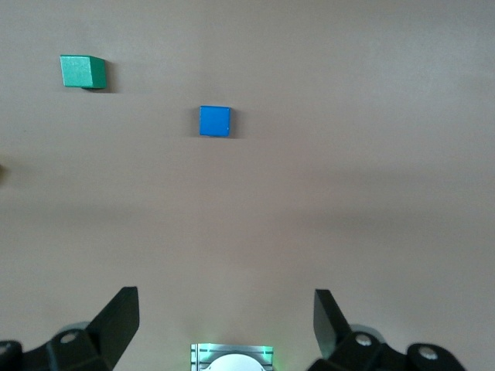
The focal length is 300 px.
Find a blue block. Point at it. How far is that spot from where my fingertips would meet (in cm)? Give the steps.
Where the fingertips would meet: at (229, 295), depth ≈ 16.4 cm
Blue block: at (213, 117), depth ≈ 51.4 cm
Forward = object depth − fingertip depth = 51.4 − 16.4 = 35.0 cm
Right of the fingertips ≈ -5.0 cm
Down from the fingertips ≈ -17.8 cm
Distance = √(forward² + right² + down²) = √(35.0² + (-5.0)² + (-17.8)²) = 39.6 cm
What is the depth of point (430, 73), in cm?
53.8
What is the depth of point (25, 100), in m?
0.545
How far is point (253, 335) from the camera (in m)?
0.700
